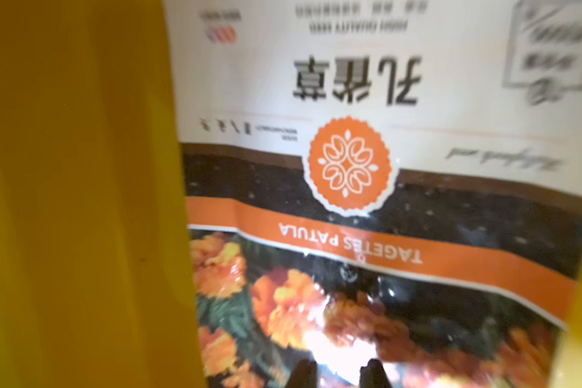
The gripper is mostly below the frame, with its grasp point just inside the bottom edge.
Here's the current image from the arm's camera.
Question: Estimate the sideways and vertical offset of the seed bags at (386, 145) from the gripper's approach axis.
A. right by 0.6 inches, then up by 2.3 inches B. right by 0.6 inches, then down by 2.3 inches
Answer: A

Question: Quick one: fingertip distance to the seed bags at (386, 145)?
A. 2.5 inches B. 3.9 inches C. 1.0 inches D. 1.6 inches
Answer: A

